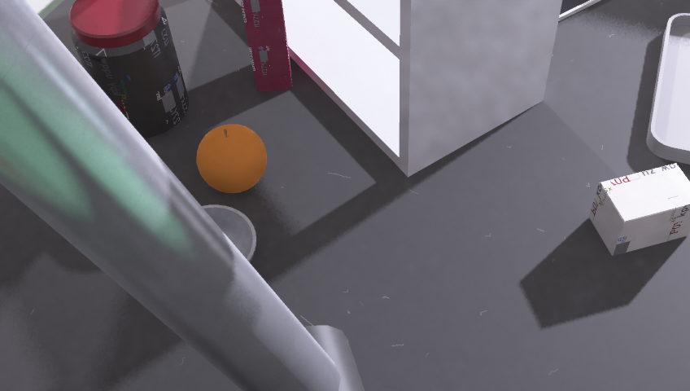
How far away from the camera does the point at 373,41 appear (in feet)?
2.896

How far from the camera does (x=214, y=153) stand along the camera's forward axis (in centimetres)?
73.6

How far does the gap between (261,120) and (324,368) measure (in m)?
0.412

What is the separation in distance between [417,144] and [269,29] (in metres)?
0.187

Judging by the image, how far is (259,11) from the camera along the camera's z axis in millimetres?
782

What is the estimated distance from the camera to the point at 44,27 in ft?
0.876

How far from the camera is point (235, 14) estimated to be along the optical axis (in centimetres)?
94.6

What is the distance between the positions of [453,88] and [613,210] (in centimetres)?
17.2

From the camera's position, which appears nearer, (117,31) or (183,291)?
(183,291)

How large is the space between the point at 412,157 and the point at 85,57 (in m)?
0.314

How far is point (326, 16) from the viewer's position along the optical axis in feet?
2.997

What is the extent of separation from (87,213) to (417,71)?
427 millimetres

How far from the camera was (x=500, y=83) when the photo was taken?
768 mm

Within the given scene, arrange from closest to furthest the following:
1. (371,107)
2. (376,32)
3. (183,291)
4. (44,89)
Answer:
(44,89)
(183,291)
(376,32)
(371,107)

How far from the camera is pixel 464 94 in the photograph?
2.441 ft

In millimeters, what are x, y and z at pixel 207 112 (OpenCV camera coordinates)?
(-143, -85, 847)

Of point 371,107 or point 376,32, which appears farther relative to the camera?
point 371,107

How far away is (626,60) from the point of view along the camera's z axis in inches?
34.09

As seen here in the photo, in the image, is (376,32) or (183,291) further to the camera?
(376,32)

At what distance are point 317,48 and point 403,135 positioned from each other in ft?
0.622

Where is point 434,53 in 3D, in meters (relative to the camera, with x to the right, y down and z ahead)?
(0.074, -0.118, 0.678)

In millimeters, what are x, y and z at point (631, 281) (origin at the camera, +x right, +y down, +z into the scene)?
(243, 73, 695)

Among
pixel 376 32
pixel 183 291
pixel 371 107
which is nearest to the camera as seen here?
pixel 183 291
